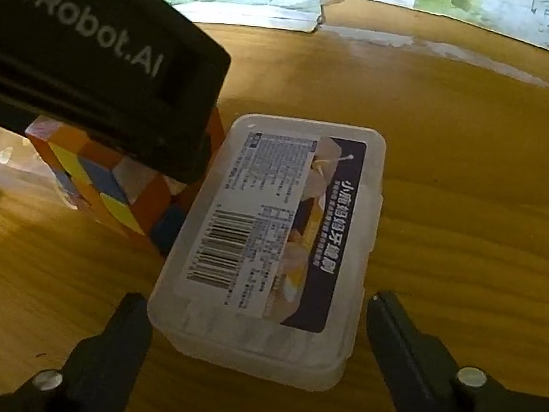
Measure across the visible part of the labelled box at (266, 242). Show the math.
True span ≈ 5.7 cm
Edges: (183, 223), (366, 266)
Span in the image = √((366 - 183)² + (266 - 223)²) = 188 px
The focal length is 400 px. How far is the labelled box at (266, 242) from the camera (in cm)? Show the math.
Depth = focal length × true span / span in the image = 400 × 5.7 / 188 = 12.1 cm
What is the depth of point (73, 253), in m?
0.162
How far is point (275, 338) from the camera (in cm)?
10.0
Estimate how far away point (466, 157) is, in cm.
16.8
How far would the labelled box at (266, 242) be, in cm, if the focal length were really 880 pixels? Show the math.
Depth = focal length × true span / span in the image = 880 × 5.7 / 188 = 26.7 cm
